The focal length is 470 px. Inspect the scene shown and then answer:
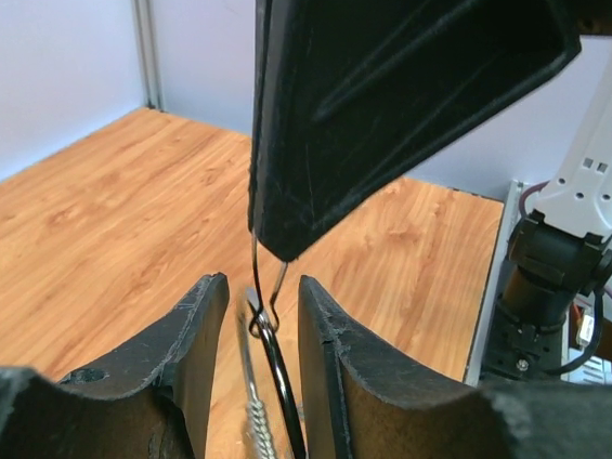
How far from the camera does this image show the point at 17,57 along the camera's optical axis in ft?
2.242

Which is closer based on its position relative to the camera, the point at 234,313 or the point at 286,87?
the point at 286,87

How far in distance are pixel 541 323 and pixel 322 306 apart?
0.477 m

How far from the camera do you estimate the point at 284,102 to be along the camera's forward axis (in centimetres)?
10.0

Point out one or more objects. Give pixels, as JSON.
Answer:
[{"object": "keyring", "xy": [260, 427]}]

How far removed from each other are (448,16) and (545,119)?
0.720m

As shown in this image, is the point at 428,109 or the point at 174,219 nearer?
the point at 428,109

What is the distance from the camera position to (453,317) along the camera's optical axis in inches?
21.48

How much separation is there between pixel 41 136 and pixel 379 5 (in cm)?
82.0

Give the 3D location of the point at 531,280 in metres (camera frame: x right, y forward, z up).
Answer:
(0.229, 0.501, -0.053)

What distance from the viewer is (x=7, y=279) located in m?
0.529

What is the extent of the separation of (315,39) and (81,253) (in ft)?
1.859

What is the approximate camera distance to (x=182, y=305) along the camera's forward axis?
0.113m

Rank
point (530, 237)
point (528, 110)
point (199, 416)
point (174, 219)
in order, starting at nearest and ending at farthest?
point (199, 416) < point (530, 237) < point (174, 219) < point (528, 110)

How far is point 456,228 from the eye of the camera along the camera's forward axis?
0.684 metres

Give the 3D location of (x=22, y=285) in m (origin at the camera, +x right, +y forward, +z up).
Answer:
(-0.337, 0.524, -0.067)

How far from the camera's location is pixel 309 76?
0.099 meters

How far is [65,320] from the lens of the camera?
1.606 ft
